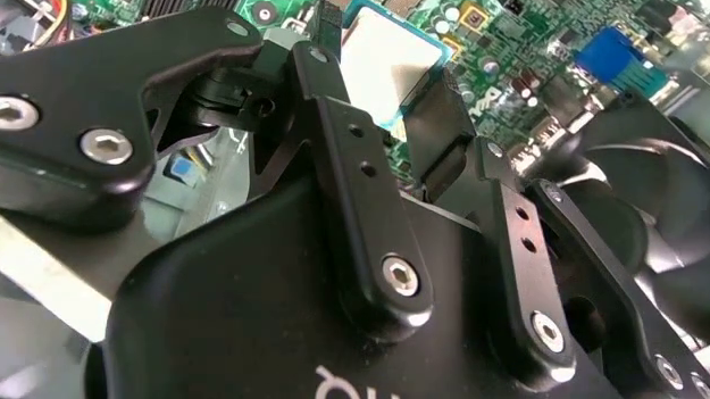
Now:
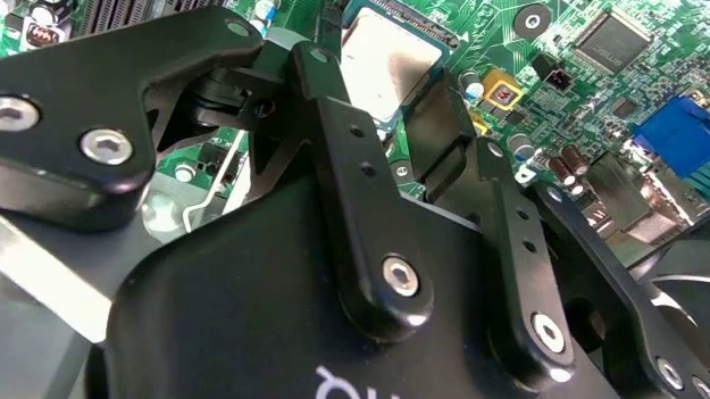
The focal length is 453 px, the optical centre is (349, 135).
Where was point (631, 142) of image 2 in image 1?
[573, 65]
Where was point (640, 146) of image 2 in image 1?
[581, 68]
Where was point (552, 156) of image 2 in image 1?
[514, 77]
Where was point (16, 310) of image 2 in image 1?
hidden
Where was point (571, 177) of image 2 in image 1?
[527, 90]
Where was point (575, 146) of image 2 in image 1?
[531, 68]
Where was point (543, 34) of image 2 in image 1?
out of view
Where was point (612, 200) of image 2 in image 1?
[558, 108]
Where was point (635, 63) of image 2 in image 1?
out of view
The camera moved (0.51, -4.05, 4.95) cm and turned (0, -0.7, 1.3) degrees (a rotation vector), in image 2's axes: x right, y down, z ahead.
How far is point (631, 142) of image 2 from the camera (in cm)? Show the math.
Match in image 1: (573, 65)
Lens distortion: small
With the camera's turn undone = (573, 65) rotated by (0, 0.7, -1.3) degrees = (578, 59)
Parallax in y = 59 - 142 = -83 px
Pixels from centre = 59 - 135 = -76 px
Depth = (focal length · move down - pixels from centre · move ahead) / parallax = (453 · (-4.05) - (-76) · 4.95) / (-83) = (-1834.65 - (-376.2)) / (-83) = -1458.45 / (-83) = 17.6 cm
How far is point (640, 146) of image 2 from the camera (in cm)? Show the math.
Match in image 1: (581, 68)
Lens distortion: small
With the camera's turn undone = (581, 68) rotated by (0, 0.7, -1.3) degrees = (586, 62)
Parallax in y = 62 - 146 = -84 px
Pixels from centre = 62 - 135 = -73 px
Depth = (focal length · move down - pixels from centre · move ahead) / parallax = (453 · (-4.05) - (-73) · 4.95) / (-84) = (-1834.65 - (-361.35)) / (-84) = -1473.3 / (-84) = 17.5 cm
